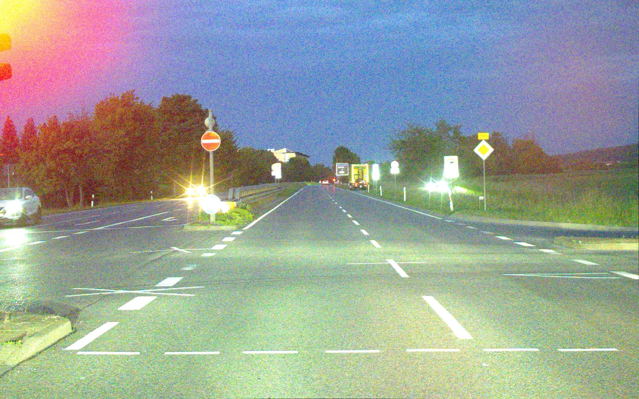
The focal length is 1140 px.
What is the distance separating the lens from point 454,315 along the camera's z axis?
12.8m

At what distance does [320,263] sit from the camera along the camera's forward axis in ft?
69.2

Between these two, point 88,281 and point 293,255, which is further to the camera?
point 293,255

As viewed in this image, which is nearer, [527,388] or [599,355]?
[527,388]

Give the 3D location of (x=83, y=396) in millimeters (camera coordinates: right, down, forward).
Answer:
(-1646, 1411, 8029)

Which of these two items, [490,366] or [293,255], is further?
[293,255]

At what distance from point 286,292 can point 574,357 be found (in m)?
6.19

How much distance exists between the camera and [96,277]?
18.2 meters

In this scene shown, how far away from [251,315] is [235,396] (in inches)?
193

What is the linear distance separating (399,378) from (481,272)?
1050cm

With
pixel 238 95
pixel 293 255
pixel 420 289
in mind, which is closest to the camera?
pixel 420 289

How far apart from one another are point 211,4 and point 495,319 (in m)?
23.6

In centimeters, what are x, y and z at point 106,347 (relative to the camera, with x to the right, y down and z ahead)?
(-190, 137, 1031)

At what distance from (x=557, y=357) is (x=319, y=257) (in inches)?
498

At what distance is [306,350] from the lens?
10299 millimetres

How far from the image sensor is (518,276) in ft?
59.7

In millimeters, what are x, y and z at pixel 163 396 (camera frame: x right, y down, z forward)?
(-1085, 1411, 8055)

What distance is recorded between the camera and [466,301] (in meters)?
14.4

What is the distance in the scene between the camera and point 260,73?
34.8m

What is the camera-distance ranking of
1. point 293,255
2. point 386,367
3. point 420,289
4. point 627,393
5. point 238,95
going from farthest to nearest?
1. point 238,95
2. point 293,255
3. point 420,289
4. point 386,367
5. point 627,393

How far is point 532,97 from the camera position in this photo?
4553 centimetres

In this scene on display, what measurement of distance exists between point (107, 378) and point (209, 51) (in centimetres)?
2688

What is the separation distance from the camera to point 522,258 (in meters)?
22.4
